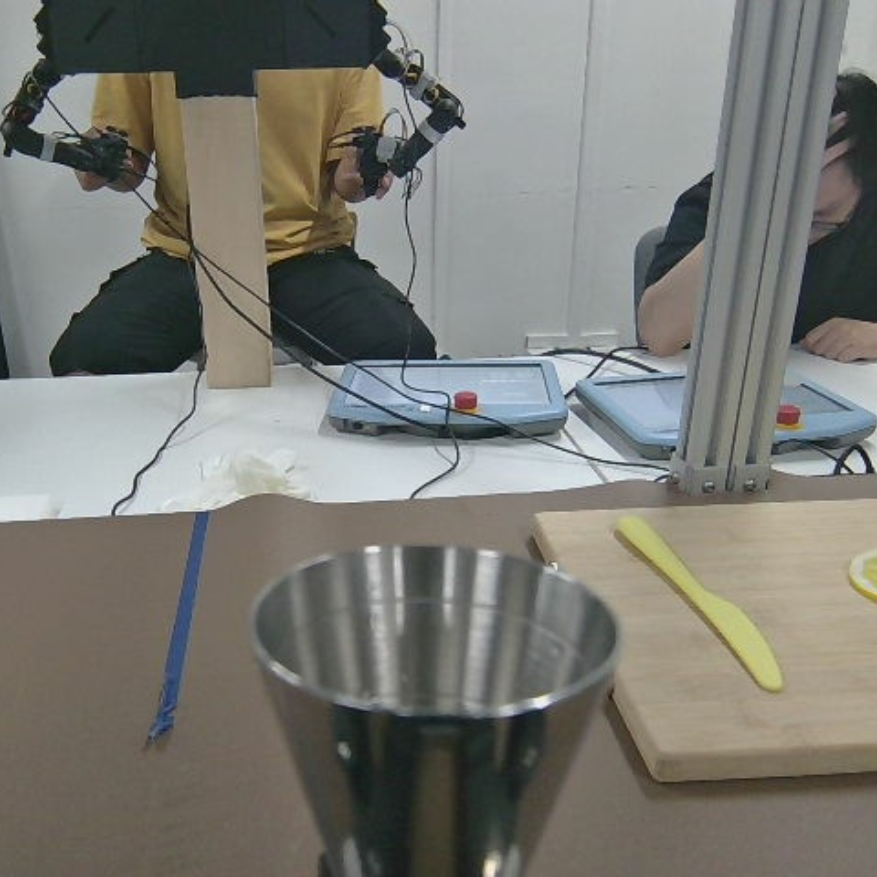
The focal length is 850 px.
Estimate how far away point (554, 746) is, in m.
0.107
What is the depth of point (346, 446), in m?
1.028
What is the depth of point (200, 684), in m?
0.459
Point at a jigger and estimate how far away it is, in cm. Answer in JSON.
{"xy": [435, 675], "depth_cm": 14.4}
